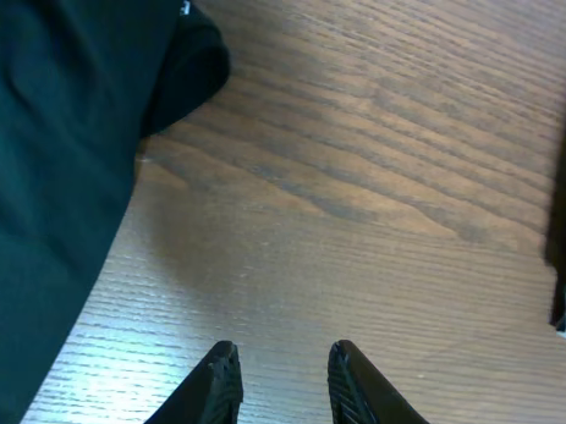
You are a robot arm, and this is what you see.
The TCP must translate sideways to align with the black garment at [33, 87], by 10.3 cm to the left.
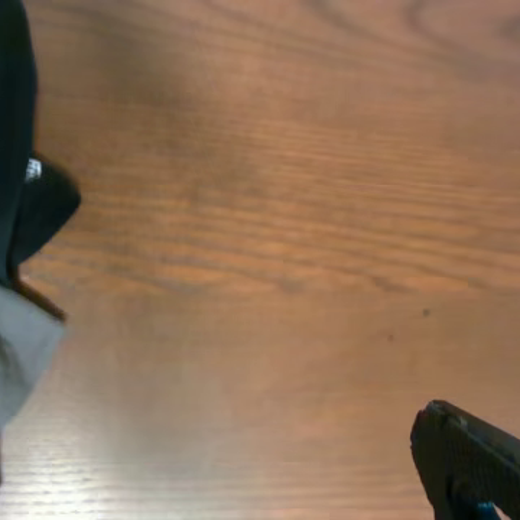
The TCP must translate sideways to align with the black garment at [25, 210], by 11.2 cm to the left.
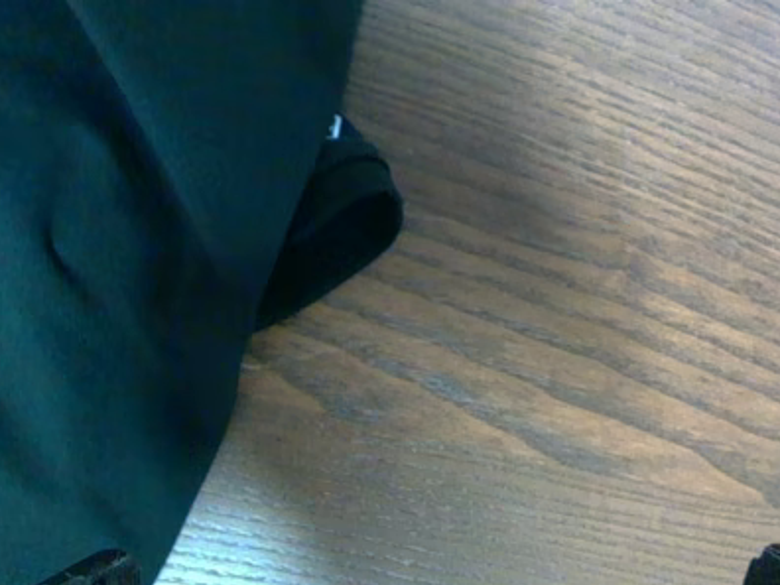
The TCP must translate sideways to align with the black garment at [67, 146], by 9.3 cm to the left.
